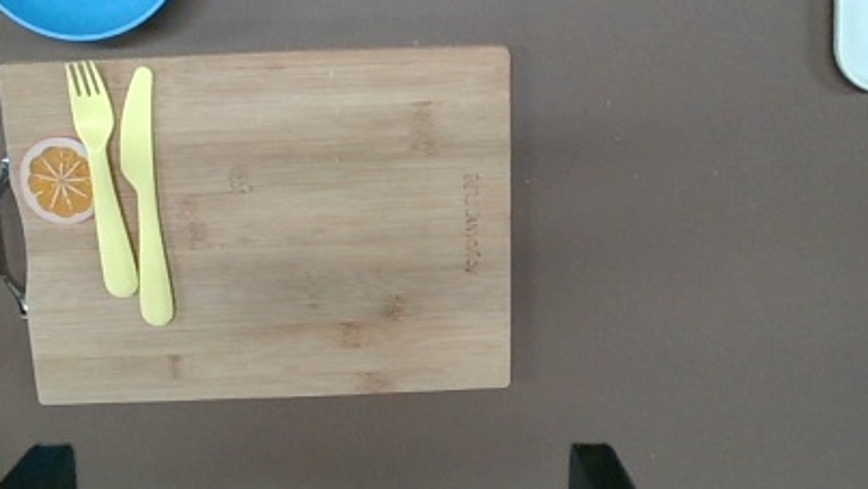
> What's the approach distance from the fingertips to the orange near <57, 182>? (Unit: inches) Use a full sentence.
The axial distance from the jaws to the orange near <57, 182> is 15.0 in.
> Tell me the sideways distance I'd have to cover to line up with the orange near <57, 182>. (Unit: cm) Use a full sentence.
With respect to the gripper tips, the lateral displacement of the orange near <57, 182> is 20.0 cm to the left.
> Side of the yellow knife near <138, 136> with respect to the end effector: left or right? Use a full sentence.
For alignment with the yellow knife near <138, 136>, the direction of travel is left.
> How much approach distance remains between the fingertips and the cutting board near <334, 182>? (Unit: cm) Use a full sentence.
Counting only the direction the gripper points, the cutting board near <334, 182> is ahead of the jaw tips by 38.8 cm.
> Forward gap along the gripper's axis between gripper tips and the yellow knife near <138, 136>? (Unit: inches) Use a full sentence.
Along the gripper's pointing direction, the yellow knife near <138, 136> lies ahead of the fingertips by 15.0 in.
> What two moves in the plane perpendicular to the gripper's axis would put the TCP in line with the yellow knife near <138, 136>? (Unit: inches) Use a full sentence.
To line the gripper up with the yellow knife near <138, 136> in its own frame, it should move 5.7 in to the left and 1.4 in up.
